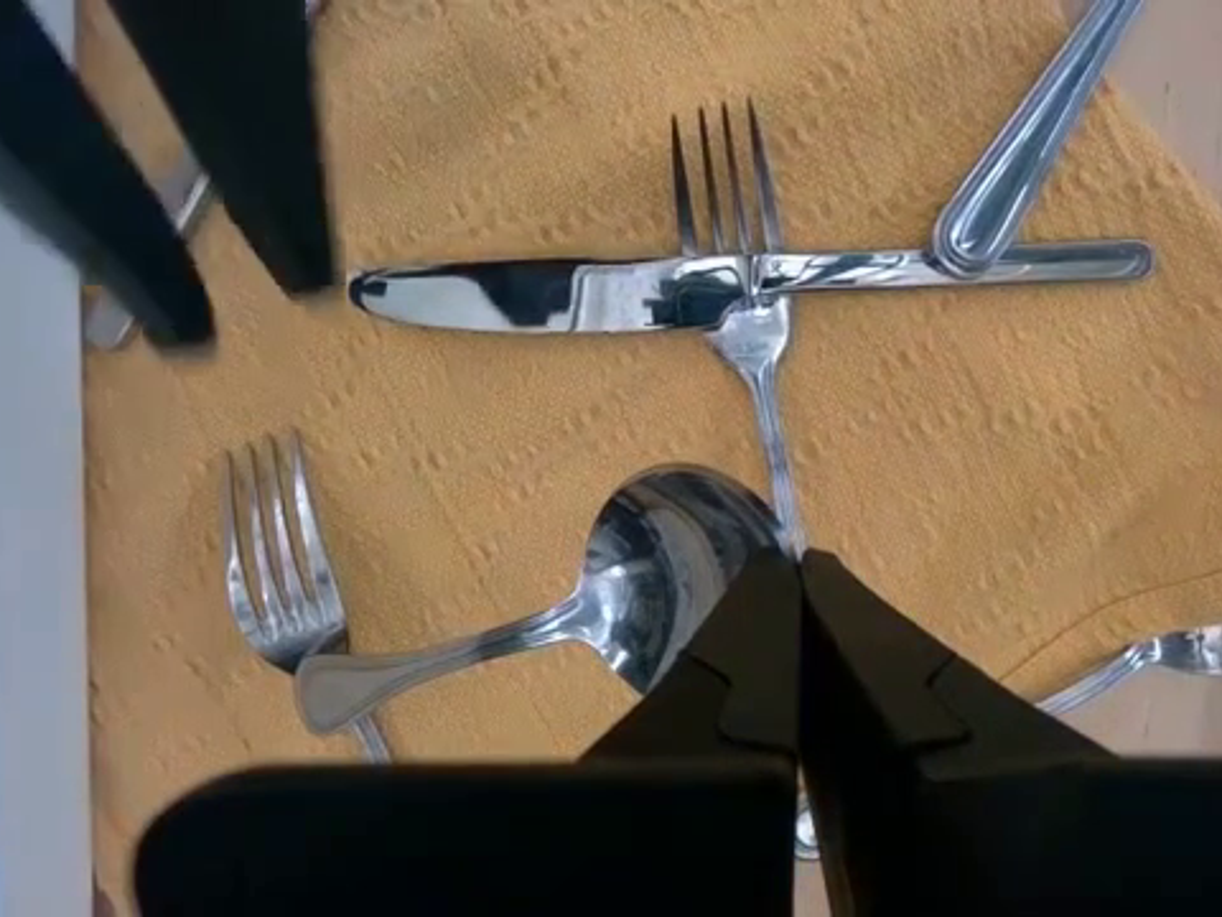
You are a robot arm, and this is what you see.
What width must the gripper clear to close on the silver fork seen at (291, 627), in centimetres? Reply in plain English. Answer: The real width of the silver fork seen at (291, 627) is roughly 2.8 centimeters.
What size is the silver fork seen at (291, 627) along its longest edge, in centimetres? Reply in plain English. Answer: From one end to the other, the silver fork seen at (291, 627) is roughly 6.1 centimeters.
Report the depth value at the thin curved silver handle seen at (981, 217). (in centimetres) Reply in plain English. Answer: The camera's distance to the thin curved silver handle seen at (981, 217) comes out to 22.6 centimeters.
